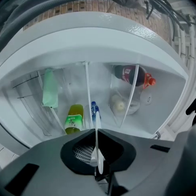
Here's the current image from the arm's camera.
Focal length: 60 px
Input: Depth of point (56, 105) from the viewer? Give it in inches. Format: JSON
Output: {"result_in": 9.4}
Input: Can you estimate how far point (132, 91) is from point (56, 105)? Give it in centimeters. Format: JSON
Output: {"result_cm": 35.1}
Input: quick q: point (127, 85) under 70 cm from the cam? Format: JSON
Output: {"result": true}
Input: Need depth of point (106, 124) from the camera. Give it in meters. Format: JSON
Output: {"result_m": 0.428}
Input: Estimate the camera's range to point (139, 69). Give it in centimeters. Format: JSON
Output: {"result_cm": 22.9}
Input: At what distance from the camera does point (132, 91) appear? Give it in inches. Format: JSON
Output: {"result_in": 10.1}
